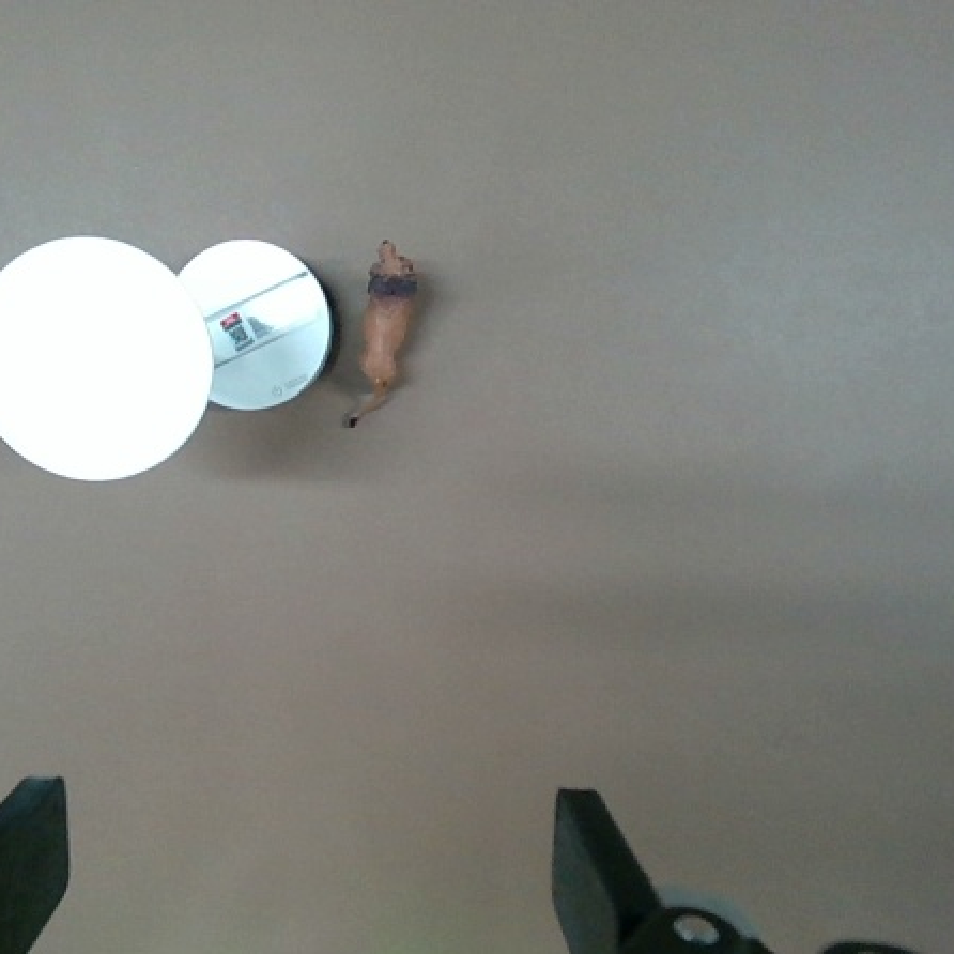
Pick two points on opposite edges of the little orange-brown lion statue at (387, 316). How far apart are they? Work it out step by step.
True size ~ 11.5 cm
Endpoints: (372, 408), (398, 252)
Apparent size = sqrt((398 - 372)**2 + (408 - 252)**2) = 158 px
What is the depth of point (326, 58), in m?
0.58
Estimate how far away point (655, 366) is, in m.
0.61
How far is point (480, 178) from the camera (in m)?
0.59
